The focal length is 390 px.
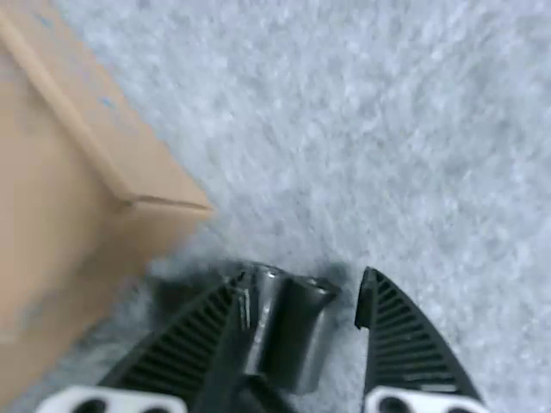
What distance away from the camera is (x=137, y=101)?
15.9 centimetres

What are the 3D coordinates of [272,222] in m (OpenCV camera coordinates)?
(-0.005, 0.006, 0.142)

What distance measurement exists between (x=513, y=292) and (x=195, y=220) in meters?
0.109

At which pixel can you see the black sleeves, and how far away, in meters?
(293, 330), 0.120 meters

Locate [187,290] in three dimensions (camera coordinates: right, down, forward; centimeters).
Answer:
(-3.8, 3.2, 14.8)

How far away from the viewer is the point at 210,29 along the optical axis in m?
0.154

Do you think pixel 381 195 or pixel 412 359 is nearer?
pixel 412 359

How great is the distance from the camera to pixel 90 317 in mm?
151

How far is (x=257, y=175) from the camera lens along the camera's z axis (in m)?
0.144

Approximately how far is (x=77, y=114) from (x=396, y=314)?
0.101 metres

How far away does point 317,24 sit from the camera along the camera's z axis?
144 mm

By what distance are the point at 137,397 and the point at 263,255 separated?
74mm

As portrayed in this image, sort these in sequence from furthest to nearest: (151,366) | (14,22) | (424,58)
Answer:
(424,58) → (14,22) → (151,366)

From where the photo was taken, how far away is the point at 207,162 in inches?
5.89

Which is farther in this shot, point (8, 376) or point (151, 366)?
point (8, 376)

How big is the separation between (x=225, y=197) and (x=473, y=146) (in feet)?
0.289

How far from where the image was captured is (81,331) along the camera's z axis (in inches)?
6.08

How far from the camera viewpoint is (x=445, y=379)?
82mm
